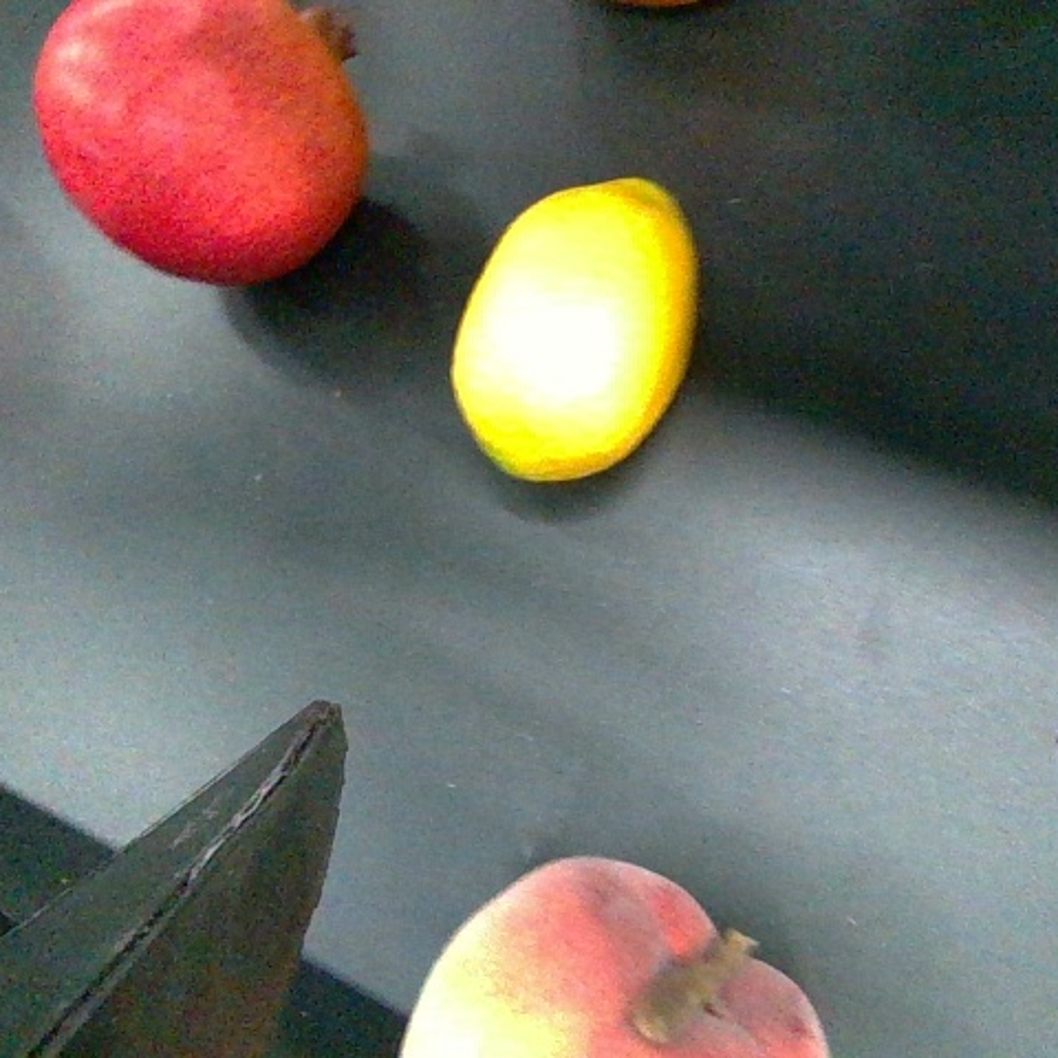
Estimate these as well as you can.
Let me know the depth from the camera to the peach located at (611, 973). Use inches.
6.1 in, roughly.
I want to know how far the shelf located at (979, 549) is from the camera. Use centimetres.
It's roughly 21.8 cm from the lens.
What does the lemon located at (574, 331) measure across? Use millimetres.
Close to 58 mm.
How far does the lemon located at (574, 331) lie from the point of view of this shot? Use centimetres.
I'd say 20.2 cm.
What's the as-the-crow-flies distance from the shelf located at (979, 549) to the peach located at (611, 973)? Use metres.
Around 0.133 m, point to point.
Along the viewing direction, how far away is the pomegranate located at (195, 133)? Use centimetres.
Roughly 21.0 cm from the viewpoint.
